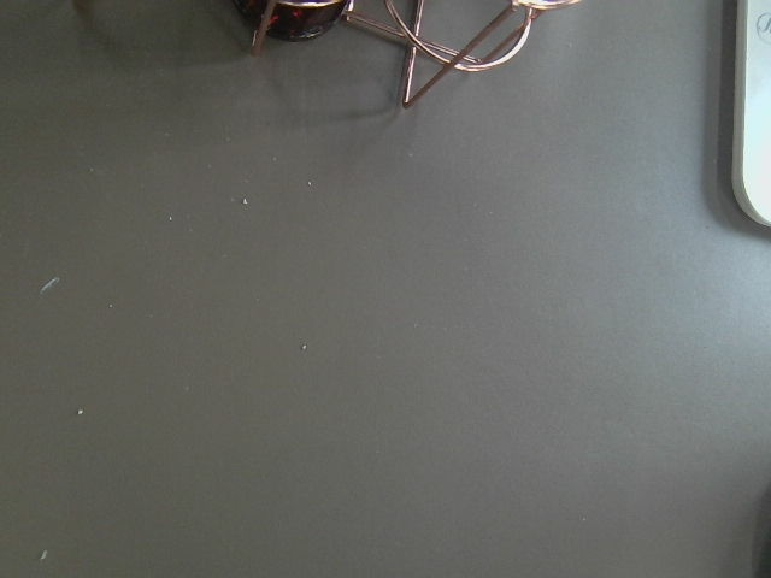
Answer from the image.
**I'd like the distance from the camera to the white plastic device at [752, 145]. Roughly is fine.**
~427mm

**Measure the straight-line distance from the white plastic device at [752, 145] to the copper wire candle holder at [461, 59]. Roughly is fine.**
~293mm

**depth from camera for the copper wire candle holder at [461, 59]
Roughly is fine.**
~266mm

